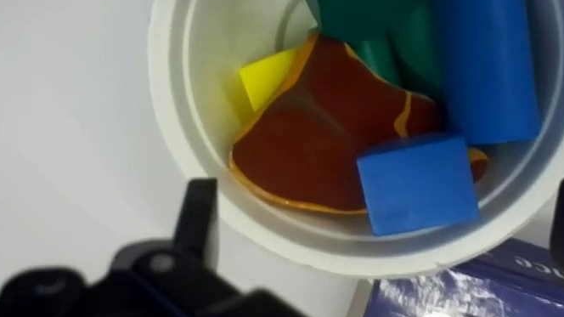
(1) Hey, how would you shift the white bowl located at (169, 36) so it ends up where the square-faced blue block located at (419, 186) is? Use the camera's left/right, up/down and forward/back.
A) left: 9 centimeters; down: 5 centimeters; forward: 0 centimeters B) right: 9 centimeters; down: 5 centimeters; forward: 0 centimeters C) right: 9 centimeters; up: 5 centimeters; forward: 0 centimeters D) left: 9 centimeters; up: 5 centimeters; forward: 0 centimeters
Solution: B
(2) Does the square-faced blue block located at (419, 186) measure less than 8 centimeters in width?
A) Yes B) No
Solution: A
